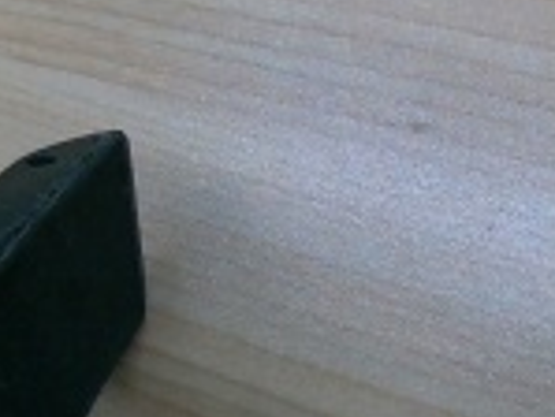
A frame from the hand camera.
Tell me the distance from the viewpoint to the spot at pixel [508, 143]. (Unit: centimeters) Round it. approx. 11 cm
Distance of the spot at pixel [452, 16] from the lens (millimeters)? approx. 115 mm
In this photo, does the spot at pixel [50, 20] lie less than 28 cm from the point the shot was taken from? yes
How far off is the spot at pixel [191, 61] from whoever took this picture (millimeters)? approx. 119 mm
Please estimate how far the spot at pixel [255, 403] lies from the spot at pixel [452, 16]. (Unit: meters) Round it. approx. 0.06 m
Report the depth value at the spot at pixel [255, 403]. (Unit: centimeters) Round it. approx. 10 cm
